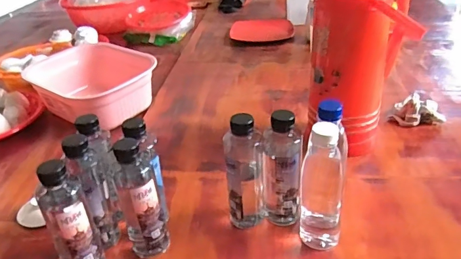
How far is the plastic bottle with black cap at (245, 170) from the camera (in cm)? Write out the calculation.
Opposite edges: (241, 113), (244, 228)
Real size ≈ 16.5 cm
Apparent size = √((244 − 241)² + (228 − 113)²) = 115 px
Focal length ≈ 410 px
Depth = focal length × real size / apparent size = 410 × 16.5 / 115 = 58.8 cm
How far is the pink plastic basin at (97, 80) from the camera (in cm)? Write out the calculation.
Opposite edges: (21, 72), (151, 100)
Real size ≈ 31.5 cm
Apparent size = √((151 − 21)² + (100 − 72)²) = 133 px
Depth = focal length × real size / apparent size = 410 × 31.5 / 133 = 97.1 cm
